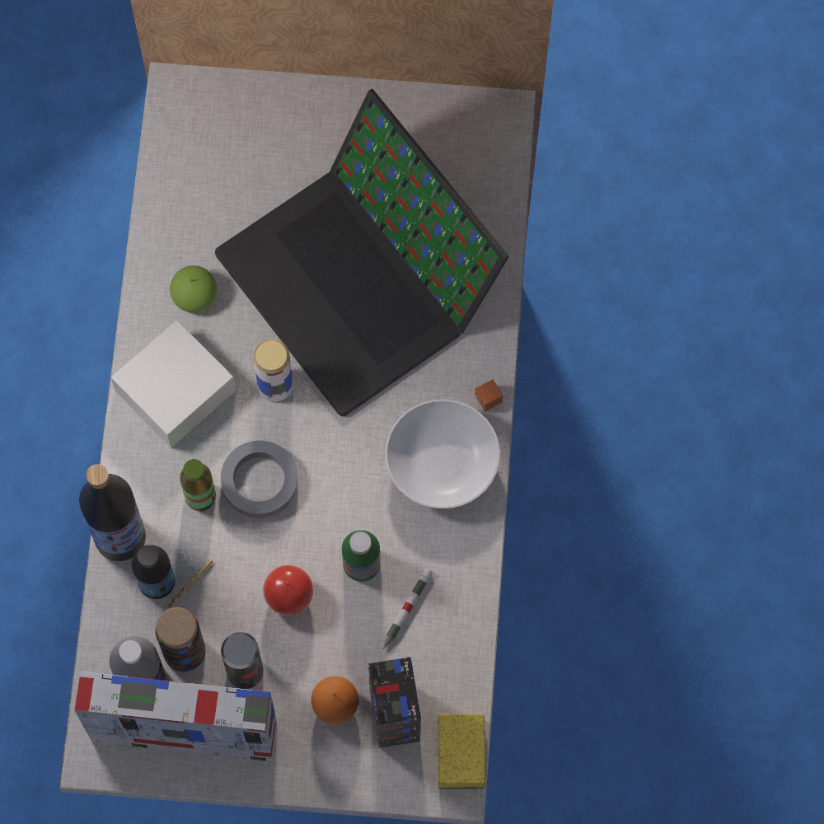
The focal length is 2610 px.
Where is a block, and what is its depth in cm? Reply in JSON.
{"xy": [489, 395], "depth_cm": 387.0}
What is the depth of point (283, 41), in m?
3.98
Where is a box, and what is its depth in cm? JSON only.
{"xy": [395, 702], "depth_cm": 358.5}
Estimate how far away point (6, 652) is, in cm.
464.7
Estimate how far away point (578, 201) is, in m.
4.93
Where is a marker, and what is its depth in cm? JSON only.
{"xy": [408, 606], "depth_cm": 378.3}
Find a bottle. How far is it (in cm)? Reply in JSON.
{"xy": [198, 485], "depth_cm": 374.3}
